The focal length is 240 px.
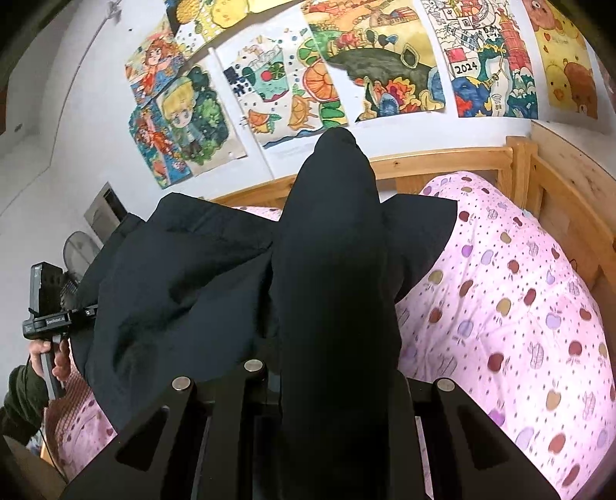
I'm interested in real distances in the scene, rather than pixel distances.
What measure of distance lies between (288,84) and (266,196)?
0.329 meters

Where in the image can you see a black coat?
(184, 289)

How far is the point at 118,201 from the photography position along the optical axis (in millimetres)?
1030

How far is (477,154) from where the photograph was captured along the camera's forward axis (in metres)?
0.398

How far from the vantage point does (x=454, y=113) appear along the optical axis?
1.322ft

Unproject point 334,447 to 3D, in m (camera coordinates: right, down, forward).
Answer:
(0.007, 0.057, 0.056)

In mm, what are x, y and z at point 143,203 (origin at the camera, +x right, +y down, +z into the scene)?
(-858, -299, 977)

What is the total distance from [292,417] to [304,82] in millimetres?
631

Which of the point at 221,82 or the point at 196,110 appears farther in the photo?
the point at 196,110

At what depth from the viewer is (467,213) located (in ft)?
0.857

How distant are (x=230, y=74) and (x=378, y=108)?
0.409m

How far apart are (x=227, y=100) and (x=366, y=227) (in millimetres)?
673

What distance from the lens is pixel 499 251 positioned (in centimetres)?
20.4

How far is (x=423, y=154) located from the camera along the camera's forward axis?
0.456 m

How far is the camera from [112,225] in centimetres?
106.8

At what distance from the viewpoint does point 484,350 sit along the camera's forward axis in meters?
0.159

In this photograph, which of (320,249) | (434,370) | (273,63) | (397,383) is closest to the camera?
(397,383)

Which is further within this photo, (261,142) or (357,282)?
(261,142)

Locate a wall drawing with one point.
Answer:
[466,68]

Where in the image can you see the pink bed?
(519,307)
